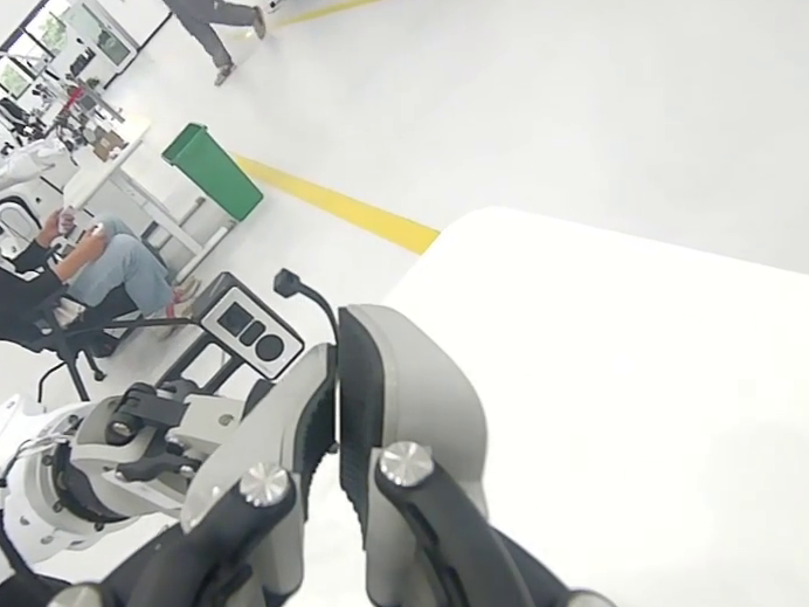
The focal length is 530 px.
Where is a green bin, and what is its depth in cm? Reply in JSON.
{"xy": [192, 153], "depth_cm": 254.7}
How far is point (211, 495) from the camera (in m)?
0.086
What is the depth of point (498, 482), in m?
0.356
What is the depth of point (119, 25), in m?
5.434
